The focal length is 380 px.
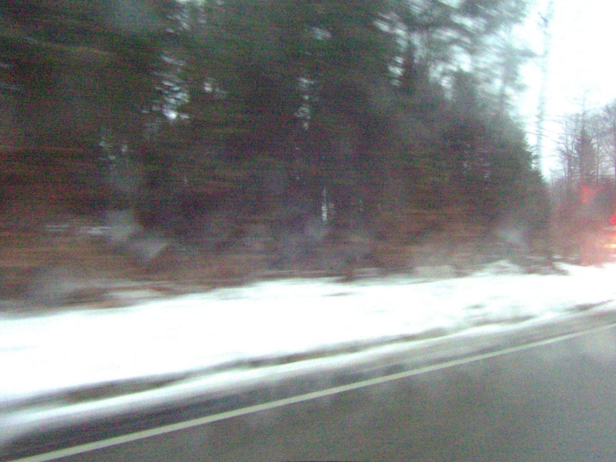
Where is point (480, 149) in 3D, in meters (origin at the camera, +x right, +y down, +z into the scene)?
(7.71, -3.52, 16.64)

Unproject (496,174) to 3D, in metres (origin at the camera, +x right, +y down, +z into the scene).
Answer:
(8.15, -2.33, 16.04)

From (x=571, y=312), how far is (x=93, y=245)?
10739mm

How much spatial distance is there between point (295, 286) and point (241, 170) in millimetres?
3898

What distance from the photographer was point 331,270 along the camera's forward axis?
1106 centimetres

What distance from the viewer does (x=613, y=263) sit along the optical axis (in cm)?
1851

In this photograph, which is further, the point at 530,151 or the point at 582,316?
the point at 530,151

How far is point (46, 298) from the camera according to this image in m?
6.42

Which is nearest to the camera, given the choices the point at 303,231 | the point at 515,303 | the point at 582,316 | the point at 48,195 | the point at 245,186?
the point at 582,316

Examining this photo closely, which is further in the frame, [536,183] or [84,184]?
[536,183]

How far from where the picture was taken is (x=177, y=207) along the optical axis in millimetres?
22256

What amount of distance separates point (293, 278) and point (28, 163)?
7096 mm

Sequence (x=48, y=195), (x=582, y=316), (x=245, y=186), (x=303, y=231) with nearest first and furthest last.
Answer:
(x=582, y=316) < (x=48, y=195) < (x=245, y=186) < (x=303, y=231)

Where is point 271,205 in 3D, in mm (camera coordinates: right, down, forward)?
(-1059, -713, 11049)

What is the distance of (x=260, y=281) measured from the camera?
32.0ft

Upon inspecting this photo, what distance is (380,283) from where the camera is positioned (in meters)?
9.08

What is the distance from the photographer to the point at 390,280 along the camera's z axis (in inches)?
389

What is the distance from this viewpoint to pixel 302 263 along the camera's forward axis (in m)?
11.4

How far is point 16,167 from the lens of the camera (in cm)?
959

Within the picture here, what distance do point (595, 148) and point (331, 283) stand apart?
105 feet

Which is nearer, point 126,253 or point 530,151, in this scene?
point 126,253

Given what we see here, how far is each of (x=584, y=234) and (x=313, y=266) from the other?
1756 cm

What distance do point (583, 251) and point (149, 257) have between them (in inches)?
852
